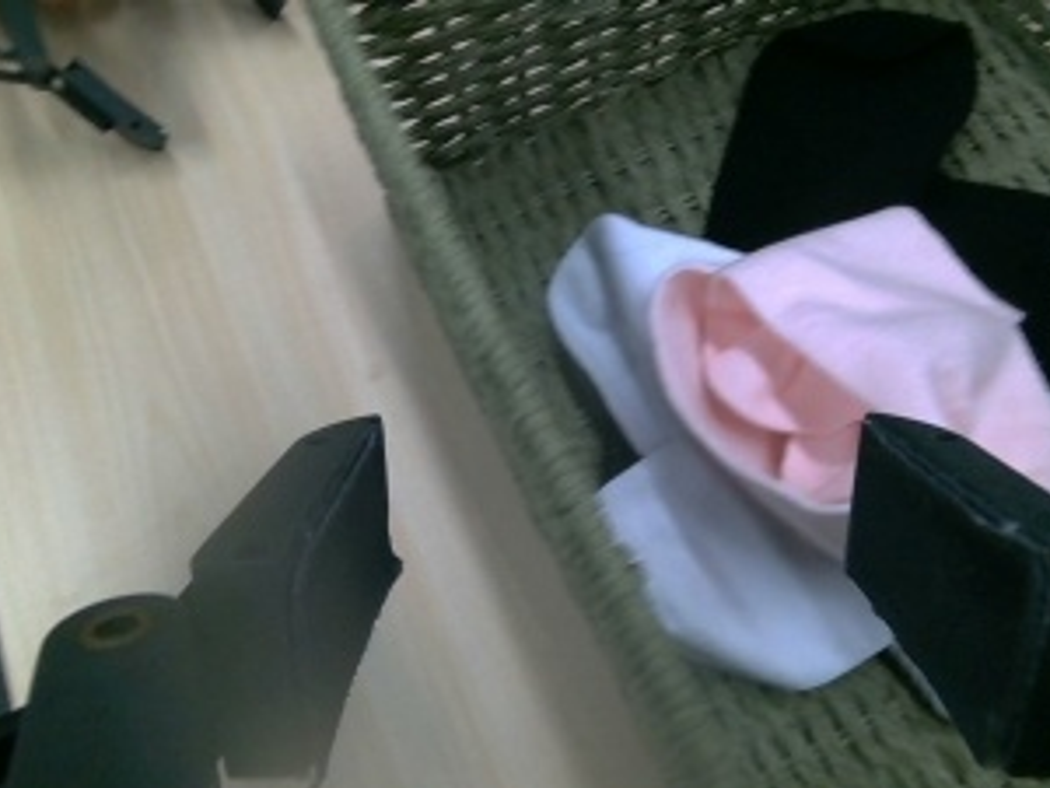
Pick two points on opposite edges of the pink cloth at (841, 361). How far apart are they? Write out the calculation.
Actual span ~ 10.4 cm
Opposite edges: (661, 369), (1028, 353)
Span in pixels = sqrt((1028 - 661)**2 + (369 - 353)**2) = 367 px
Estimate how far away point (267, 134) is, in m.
0.314
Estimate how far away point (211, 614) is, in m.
0.067
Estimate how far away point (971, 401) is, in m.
0.207
